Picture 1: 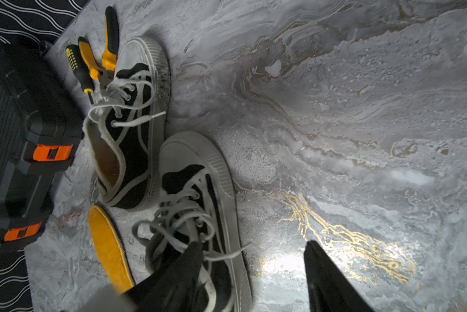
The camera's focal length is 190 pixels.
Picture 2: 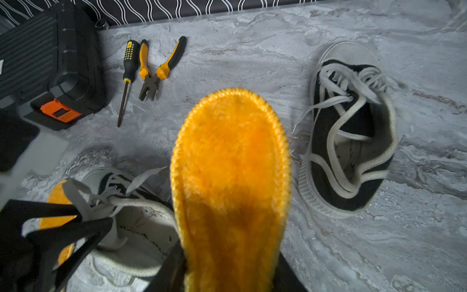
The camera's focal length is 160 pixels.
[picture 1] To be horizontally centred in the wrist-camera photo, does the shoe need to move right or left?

right

